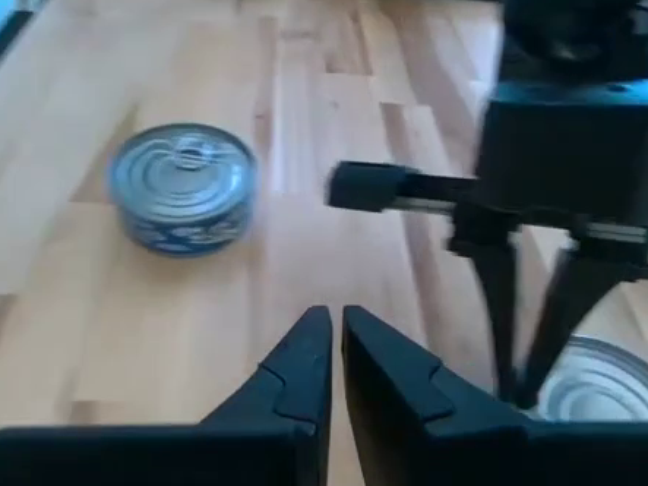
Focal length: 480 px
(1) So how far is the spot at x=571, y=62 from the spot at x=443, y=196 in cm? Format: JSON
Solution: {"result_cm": 7.0}
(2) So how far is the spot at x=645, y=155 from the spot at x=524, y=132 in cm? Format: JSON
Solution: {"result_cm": 3.3}
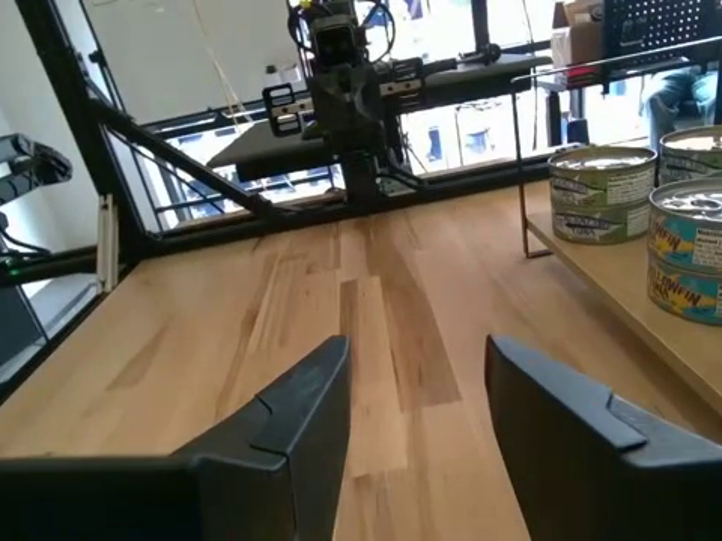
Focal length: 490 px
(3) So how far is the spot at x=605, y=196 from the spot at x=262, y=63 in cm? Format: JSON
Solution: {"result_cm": 280.3}
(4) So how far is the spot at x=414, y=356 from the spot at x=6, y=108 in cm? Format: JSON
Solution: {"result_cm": 344.5}
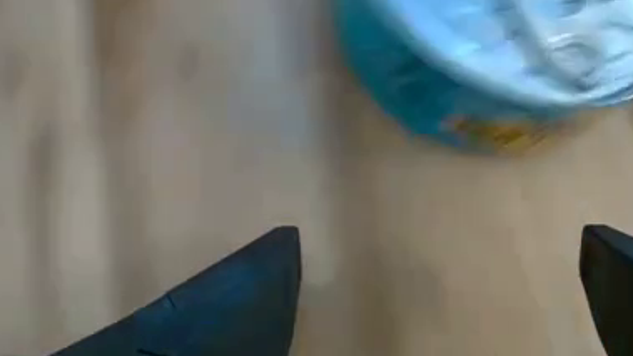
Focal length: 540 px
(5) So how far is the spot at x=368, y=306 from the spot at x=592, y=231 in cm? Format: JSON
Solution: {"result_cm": 4.9}
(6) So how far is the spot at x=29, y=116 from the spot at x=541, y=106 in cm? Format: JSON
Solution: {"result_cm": 10.7}
